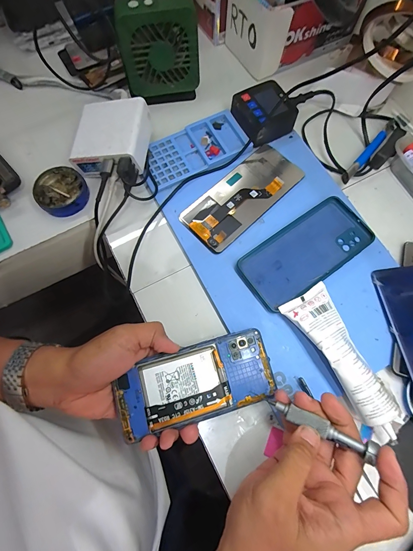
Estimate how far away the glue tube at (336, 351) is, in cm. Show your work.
Edge pixels: (300, 295), (392, 443)
Real size across the line of sight ≈ 18.0 cm
Apparent size = √((392 − 300)² + (443 − 295)²) = 174 px
Focal length ≈ 280 px
Distance = focal length × real size / apparent size = 280 × 18.0 / 174 = 29.0 cm
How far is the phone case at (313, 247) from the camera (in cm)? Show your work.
Edge pixels: (251, 291), (358, 216)
Real size across the line of sight ≈ 15.6 cm
Apparent size = √((358 − 251)² + (291 − 216)²) = 131 px
Distance = focal length × real size / apparent size = 280 × 15.6 / 131 = 33.3 cm
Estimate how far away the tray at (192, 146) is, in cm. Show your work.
Edge pixels: (150, 171), (242, 129)
Real size across the line of sight ≈ 13.4 cm
Apparent size = √((242 − 150)² + (171 − 129)²) = 101 px
Distance = focal length × real size / apparent size = 280 × 13.4 / 101 = 37.1 cm
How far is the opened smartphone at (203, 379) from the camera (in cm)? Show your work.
Edge pixels: (116, 408), (268, 358)
Real size across the line of sight ≈ 16.1 cm
Apparent size = √((268 − 116)² + (408 − 358)²) = 160 px
Distance = focal length × real size / apparent size = 280 × 16.1 / 160 = 28.2 cm
